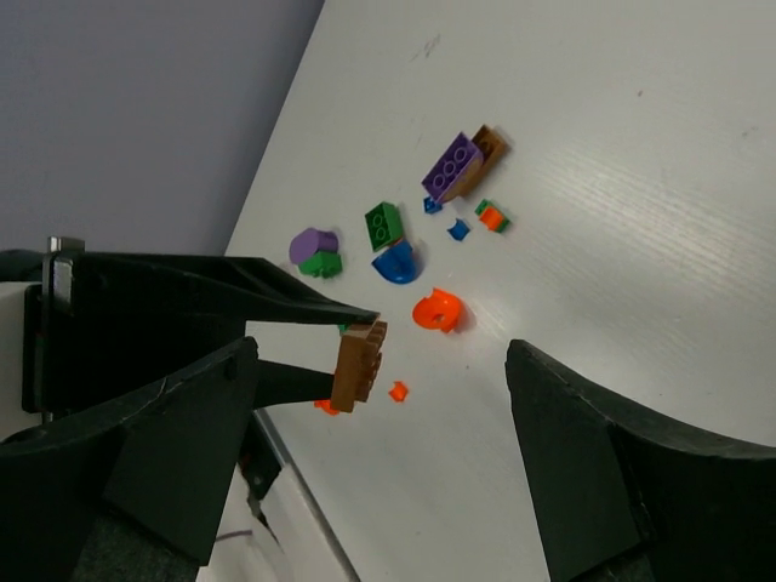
Q: With y growing downward, would a filter keeping objects whose y is smaller than the y of the green brick near (x=383, y=221) keep the orange lego near (x=438, y=312)?
A: no
Q: Moving at the same steady speed straight from the camera, which could the gripper reach first, the orange lego near (x=438, y=312) or the brown lego near (x=359, y=357)?
A: the brown lego
Q: Assuming identical actual sizes, which would cover more pixels: the orange lego near (x=438, y=312) or the brown lego near (x=359, y=357)?
A: the brown lego
